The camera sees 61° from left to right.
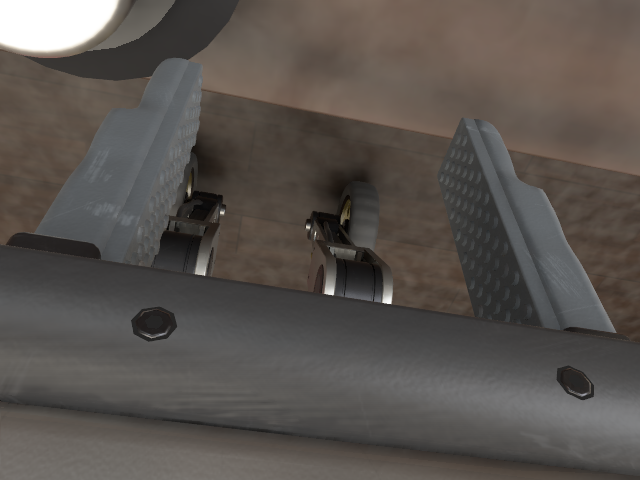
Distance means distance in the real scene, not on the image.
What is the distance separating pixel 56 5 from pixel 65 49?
0.011 m

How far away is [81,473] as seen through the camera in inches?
1.81

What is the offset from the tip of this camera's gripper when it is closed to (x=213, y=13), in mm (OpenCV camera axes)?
(-37, -42, 28)

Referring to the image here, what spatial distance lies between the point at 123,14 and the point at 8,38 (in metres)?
0.031

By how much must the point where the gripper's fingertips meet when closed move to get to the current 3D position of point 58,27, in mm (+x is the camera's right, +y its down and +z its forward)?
(-70, -23, -8)

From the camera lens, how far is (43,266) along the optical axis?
6.3 cm

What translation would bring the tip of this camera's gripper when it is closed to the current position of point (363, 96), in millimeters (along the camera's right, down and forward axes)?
(17, -30, 88)

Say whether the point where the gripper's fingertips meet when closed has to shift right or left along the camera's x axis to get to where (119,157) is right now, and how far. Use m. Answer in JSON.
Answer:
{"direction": "left", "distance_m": 0.039}

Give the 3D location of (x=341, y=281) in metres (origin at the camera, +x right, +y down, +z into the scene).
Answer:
(0.027, 0.053, 0.698)

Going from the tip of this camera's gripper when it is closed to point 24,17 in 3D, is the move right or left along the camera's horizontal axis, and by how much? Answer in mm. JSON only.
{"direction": "left", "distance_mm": 78}

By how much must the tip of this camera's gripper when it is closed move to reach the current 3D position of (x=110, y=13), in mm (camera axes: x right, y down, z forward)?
(-55, -26, -11)

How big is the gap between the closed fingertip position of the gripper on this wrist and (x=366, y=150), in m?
0.981

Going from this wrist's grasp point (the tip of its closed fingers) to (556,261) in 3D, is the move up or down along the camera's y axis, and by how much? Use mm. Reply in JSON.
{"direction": "down", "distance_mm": 36}

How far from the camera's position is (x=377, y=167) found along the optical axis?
3.744 feet

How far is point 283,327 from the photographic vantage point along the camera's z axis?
6.3 cm

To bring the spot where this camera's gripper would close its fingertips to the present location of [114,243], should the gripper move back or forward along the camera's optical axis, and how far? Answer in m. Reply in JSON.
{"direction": "back", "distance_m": 0.064}

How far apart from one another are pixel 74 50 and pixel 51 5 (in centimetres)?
1.2

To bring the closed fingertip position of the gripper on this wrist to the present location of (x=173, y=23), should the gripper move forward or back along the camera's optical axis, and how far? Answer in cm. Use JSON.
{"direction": "forward", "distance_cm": 2.6}

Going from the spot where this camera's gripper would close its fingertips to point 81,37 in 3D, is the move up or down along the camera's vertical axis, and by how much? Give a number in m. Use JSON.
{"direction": "up", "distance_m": 0.021}

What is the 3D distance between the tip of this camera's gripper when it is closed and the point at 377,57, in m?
0.091
